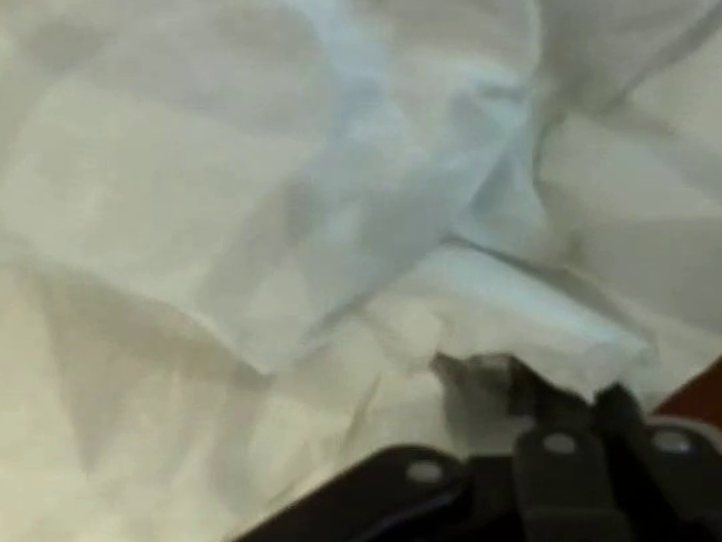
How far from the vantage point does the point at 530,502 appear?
0.109m

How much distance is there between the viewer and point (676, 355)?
0.143 metres

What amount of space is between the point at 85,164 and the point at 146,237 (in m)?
0.013

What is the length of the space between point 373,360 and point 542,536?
5.1 cm

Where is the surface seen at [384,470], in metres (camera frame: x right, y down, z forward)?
(0.003, 0.024, 0.119)

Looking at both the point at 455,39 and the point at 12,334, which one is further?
the point at 12,334

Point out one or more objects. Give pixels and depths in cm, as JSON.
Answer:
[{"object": "napkin", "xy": [357, 121], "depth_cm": 13.1}]

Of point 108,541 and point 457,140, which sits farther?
point 108,541

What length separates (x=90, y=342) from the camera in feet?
0.490

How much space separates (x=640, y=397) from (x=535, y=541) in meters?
0.053

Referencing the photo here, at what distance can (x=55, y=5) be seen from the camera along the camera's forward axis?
5.22 inches

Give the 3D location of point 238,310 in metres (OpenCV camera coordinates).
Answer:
(-0.018, 0.006, 0.141)

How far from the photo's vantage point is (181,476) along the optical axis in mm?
152

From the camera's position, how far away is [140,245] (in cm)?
14.0

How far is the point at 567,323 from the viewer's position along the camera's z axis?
0.451ft

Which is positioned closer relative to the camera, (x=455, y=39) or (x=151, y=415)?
(x=455, y=39)

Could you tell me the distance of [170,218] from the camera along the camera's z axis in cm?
13.8

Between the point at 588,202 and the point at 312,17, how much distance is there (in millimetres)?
46
